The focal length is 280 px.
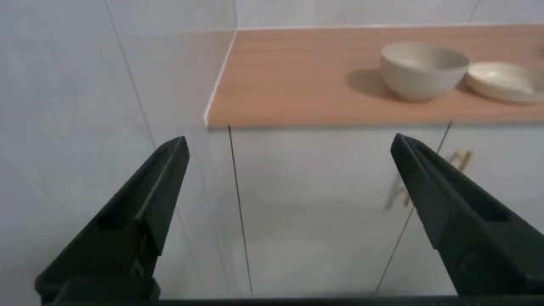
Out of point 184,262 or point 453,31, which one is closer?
point 184,262

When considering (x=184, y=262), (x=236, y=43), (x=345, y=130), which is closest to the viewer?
(x=184, y=262)

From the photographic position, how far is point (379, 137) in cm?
49.7

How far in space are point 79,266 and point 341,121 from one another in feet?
1.43

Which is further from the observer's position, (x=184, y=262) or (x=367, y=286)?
(x=367, y=286)

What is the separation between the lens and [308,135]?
491 millimetres

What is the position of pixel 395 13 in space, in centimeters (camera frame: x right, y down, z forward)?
(39.6, -46.1, 88.7)

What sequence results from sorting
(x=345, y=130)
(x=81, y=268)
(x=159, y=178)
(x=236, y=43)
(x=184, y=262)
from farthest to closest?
(x=236, y=43), (x=345, y=130), (x=184, y=262), (x=159, y=178), (x=81, y=268)

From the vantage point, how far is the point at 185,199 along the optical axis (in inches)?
14.46

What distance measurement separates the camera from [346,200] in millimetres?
611

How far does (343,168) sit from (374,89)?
0.16 meters

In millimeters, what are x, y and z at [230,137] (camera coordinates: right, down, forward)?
(-74, -33, 489)

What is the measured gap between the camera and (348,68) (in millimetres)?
631

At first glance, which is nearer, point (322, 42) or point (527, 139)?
point (527, 139)

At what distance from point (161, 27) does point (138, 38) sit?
0.06 meters

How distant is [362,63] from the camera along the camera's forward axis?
2.152ft

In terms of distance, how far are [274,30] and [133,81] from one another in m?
0.75

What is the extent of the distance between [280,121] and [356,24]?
64.1 centimetres

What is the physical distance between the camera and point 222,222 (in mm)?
591

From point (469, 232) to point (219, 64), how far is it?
1.861 ft

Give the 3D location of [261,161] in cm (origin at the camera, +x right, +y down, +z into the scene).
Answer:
(-2.2, 1.0, 52.7)

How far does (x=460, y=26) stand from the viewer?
35.98 inches

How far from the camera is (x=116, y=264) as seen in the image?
0.219 ft
